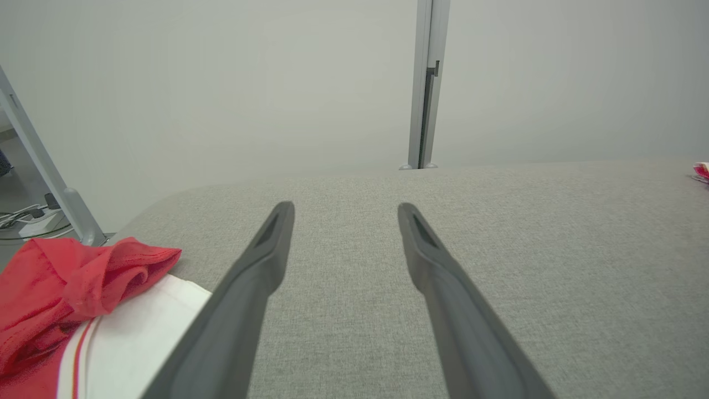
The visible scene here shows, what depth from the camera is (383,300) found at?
0.751 feet

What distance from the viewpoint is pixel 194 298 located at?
0.24 m

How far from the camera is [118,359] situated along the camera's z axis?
0.20m

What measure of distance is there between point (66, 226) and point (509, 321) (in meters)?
1.45

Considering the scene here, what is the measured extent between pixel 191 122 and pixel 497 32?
0.76 meters

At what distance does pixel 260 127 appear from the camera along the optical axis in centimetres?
69.0

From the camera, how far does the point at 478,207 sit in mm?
333

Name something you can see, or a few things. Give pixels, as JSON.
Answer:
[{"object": "slanted metal leg", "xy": [49, 177]}]

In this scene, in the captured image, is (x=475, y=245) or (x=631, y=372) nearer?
(x=631, y=372)

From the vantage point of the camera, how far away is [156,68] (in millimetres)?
611

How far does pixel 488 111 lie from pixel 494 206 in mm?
449

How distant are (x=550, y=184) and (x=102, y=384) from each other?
1.722 feet

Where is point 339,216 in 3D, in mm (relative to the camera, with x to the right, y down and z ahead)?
(-18, 32, 337)

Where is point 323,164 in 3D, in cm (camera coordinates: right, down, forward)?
(-8.6, -7.3, 74.9)

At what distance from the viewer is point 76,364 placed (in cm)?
19.7

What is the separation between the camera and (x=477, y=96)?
0.67 metres

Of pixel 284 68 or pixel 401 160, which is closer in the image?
pixel 284 68
